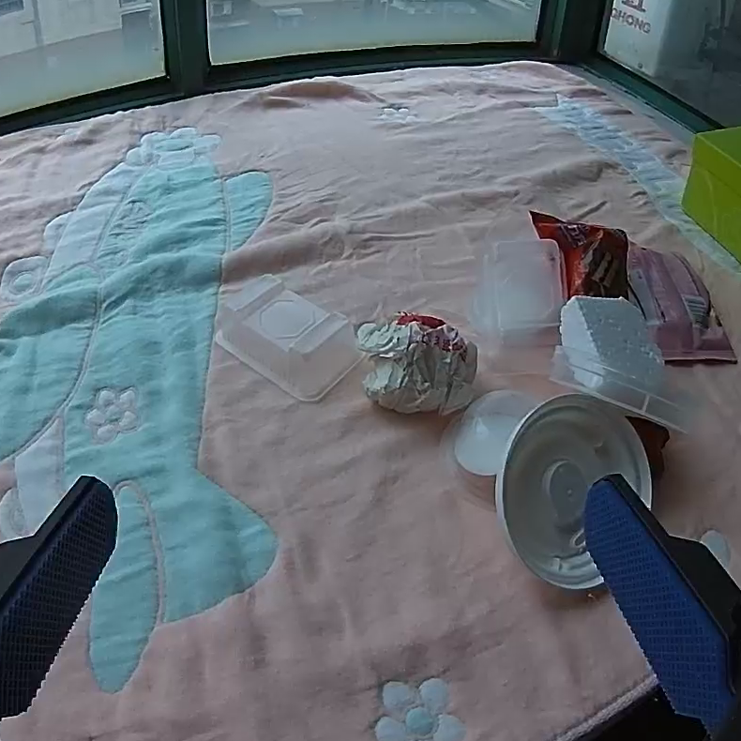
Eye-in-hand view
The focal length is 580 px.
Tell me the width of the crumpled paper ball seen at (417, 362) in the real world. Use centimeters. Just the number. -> 6.2
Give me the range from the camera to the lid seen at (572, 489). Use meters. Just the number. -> 0.262
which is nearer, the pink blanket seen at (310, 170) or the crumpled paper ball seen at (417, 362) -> crumpled paper ball
